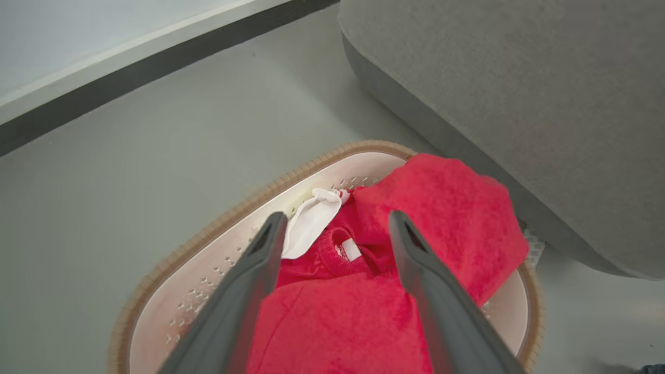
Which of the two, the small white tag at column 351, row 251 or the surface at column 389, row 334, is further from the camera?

the small white tag at column 351, row 251

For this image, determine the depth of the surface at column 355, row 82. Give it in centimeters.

51.8 centimeters

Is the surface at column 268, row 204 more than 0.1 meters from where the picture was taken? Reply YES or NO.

YES

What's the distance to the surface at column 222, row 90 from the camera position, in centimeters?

46.7 centimeters

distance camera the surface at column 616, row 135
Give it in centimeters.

21.5 centimeters

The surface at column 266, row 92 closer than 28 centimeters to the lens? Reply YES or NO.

NO

